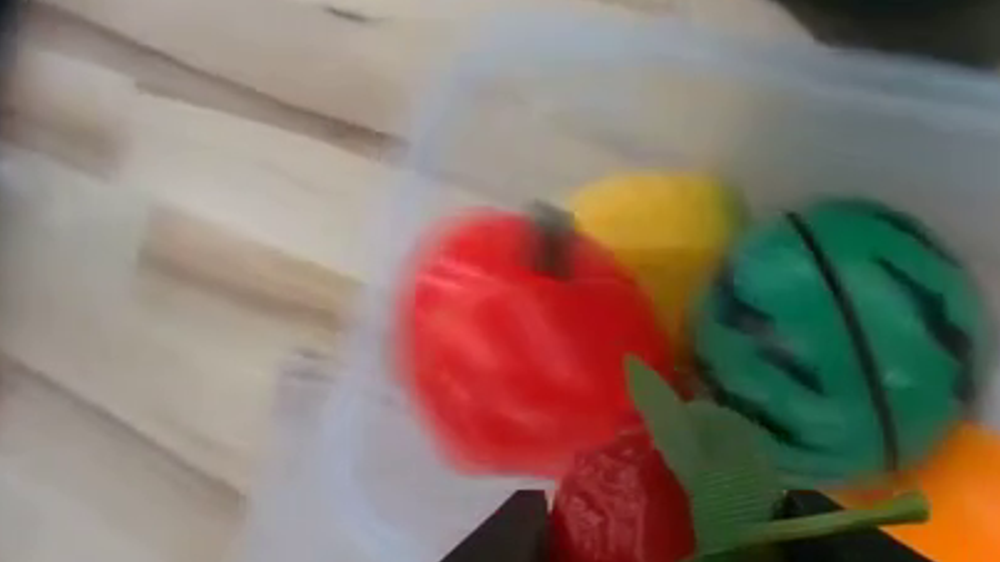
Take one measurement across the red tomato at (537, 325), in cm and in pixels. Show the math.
True span ≈ 5.1 cm
Opposite edges: (419, 406), (621, 269)
Span in pixels = √((621 - 419)² + (406 - 269)²) = 244 px
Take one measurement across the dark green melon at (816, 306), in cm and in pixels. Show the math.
True span ≈ 5.5 cm
Opposite edges: (749, 234), (941, 439)
Span in pixels = √((941 - 749)² + (439 - 234)²) = 281 px
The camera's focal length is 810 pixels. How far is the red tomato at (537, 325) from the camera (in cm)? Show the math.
Depth = focal length · true span / span in pixels = 810 · 5.1 / 244 = 16.9 cm
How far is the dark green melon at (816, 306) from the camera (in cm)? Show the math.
Depth = focal length · true span / span in pixels = 810 · 5.5 / 281 = 15.9 cm
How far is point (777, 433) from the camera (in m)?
0.157
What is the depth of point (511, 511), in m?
0.097
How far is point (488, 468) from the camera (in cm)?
17.8
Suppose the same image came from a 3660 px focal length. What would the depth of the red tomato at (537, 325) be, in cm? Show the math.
Depth = focal length · true span / span in pixels = 3660 · 5.1 / 244 = 76.5 cm
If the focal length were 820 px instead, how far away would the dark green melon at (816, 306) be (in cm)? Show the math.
Depth = focal length · true span / span in pixels = 820 · 5.5 / 281 = 16.0 cm
